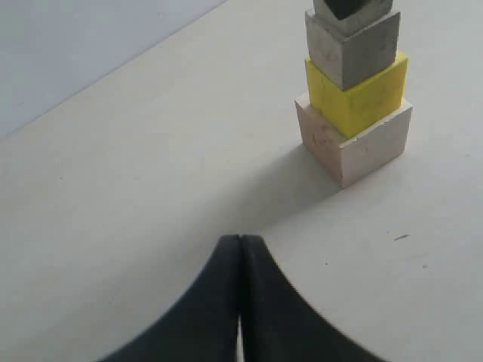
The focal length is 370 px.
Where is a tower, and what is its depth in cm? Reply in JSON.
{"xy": [355, 144], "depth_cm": 34.8}
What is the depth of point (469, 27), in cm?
47.9
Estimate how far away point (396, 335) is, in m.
0.322
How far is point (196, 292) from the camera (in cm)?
8.2
